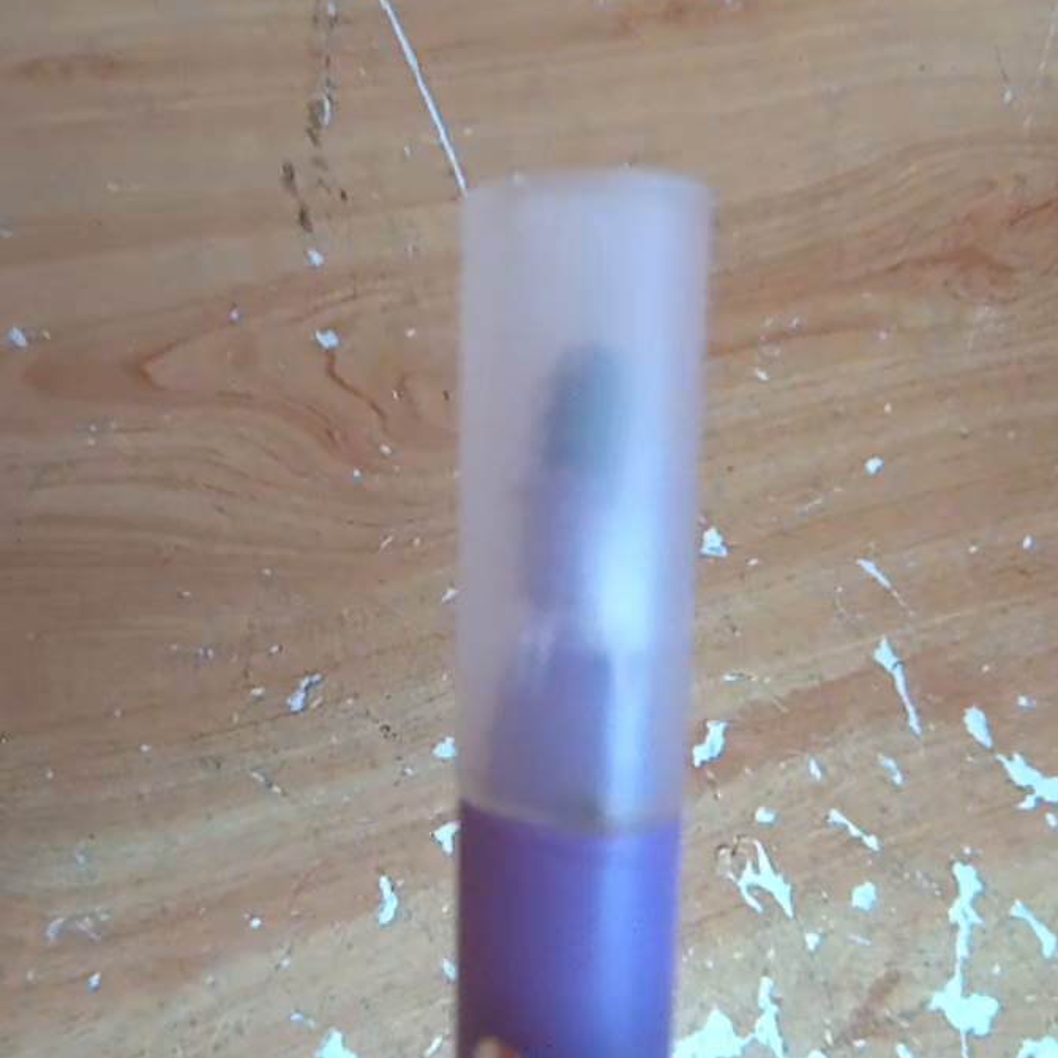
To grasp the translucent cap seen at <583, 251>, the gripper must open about 1.5 cm.
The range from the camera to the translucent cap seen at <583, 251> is 6.3 cm.
